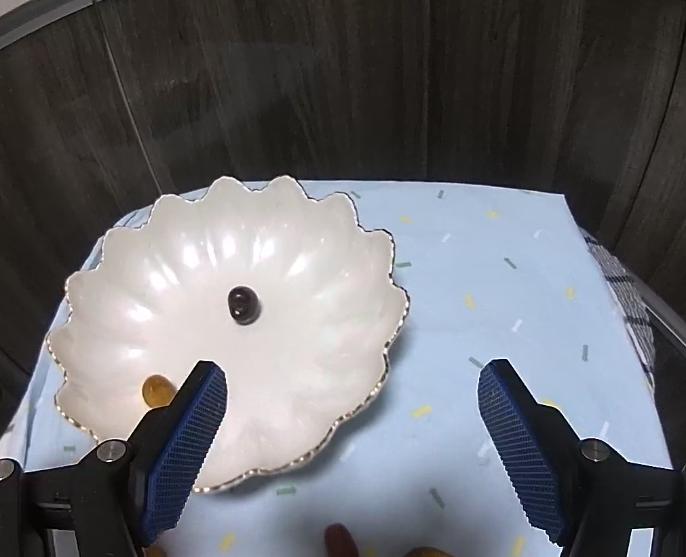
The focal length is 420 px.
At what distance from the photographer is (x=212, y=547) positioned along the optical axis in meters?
0.235

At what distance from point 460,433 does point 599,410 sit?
0.113 meters

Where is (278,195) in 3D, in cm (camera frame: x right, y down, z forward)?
(-6.0, -7.7, 37.9)

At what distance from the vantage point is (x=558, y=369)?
29.8 cm

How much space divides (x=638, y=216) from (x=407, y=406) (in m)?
0.322

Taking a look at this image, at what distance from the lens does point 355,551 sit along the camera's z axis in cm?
22.2

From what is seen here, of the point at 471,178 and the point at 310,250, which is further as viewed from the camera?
the point at 471,178

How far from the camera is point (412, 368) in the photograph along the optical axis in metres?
0.319

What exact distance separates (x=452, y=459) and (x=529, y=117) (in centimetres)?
40.9

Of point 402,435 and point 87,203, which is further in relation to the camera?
point 87,203

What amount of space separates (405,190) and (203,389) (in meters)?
0.394

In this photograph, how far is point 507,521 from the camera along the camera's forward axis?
0.230m

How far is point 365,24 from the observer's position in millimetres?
500

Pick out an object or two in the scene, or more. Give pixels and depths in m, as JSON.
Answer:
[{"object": "pale blue cloth", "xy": [481, 274], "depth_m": 0.371}, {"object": "red grape", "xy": [340, 546], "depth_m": 0.223}]

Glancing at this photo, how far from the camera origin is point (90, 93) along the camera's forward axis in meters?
0.394

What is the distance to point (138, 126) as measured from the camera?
1.489ft

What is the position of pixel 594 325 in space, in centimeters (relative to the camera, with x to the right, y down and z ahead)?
(21.7, 4.4, 31.5)

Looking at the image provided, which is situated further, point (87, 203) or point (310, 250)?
point (87, 203)
